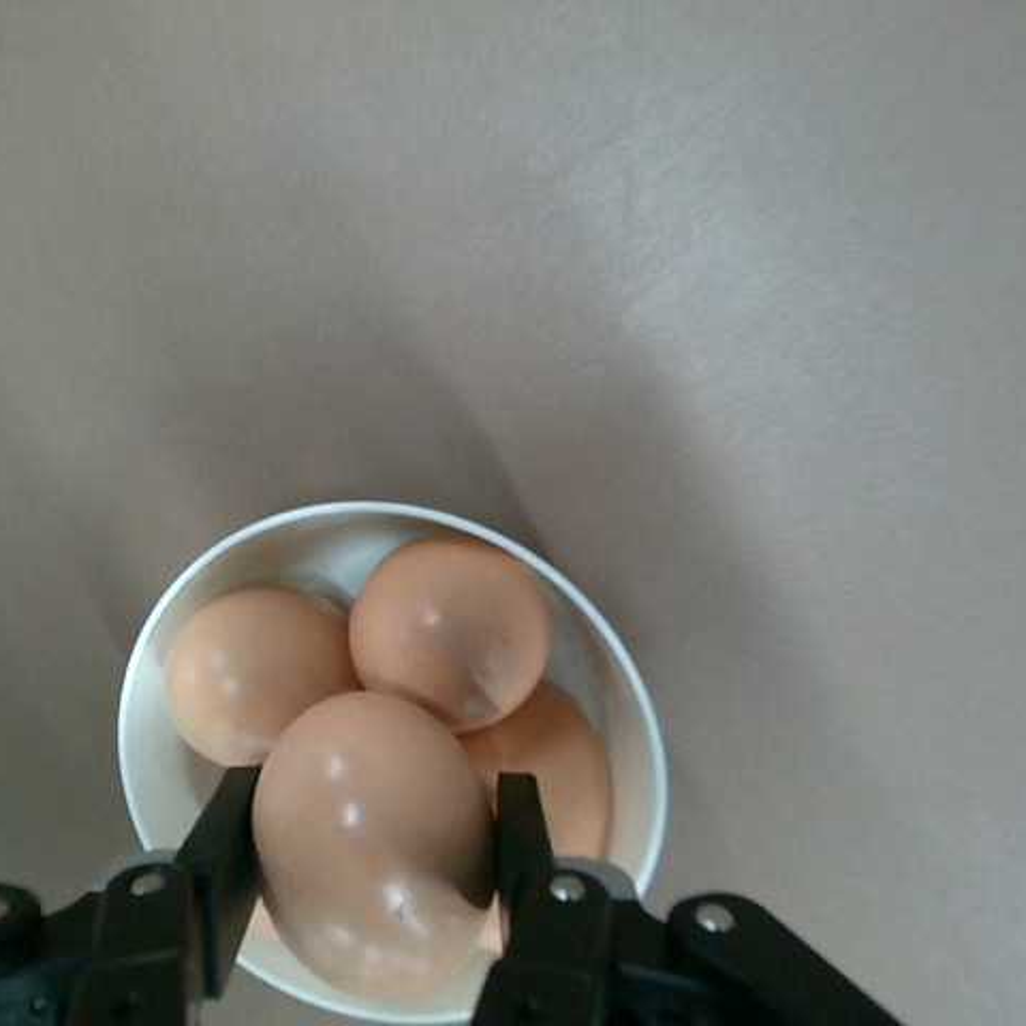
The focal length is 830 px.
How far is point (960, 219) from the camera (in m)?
0.176
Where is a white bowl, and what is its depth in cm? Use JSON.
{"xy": [328, 546], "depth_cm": 18.7}
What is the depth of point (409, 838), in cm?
13.4
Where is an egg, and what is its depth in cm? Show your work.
Pixel: (449, 625)
Endpoints: (363, 584), (542, 671)
Span in the image = sqrt((542 - 363)^2 + (671 - 584)^2) = 199 px
Real span: about 4.0 cm
Depth = focal length * real span / span in the image = 830 * 4.0 / 199 = 16.7 cm
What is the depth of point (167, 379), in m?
0.211
